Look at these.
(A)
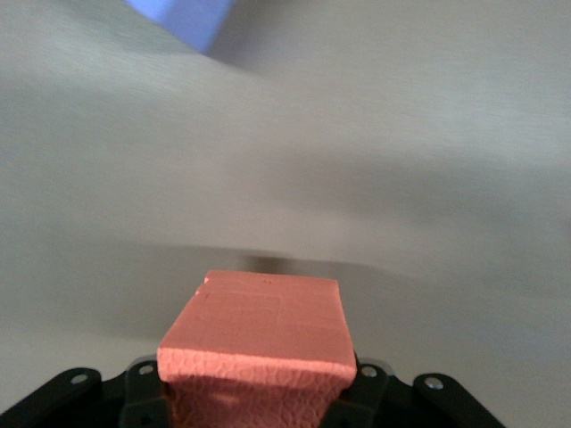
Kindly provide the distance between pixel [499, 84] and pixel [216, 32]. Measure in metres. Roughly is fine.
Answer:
about 0.14 m
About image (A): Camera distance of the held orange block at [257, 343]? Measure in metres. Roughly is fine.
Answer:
about 0.11 m
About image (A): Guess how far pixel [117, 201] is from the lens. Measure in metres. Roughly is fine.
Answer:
about 0.19 m
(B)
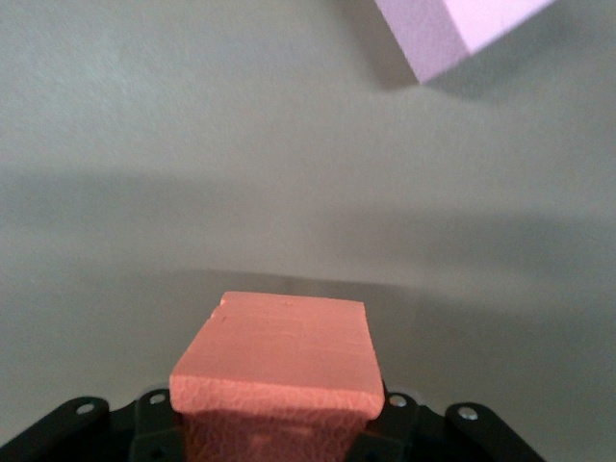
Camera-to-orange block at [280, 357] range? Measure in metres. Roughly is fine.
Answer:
about 0.11 m
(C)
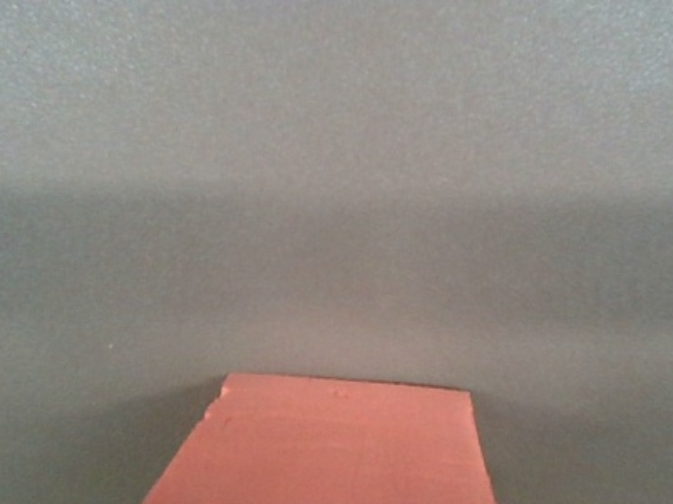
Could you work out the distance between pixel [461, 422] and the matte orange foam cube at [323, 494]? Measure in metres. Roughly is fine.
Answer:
about 0.04 m
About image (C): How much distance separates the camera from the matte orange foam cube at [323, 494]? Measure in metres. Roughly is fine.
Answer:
about 0.11 m
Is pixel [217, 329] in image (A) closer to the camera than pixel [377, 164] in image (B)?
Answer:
yes
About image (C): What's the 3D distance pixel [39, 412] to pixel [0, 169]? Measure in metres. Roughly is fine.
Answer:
about 0.06 m
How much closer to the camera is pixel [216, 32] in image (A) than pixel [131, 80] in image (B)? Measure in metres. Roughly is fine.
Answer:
0.03 m
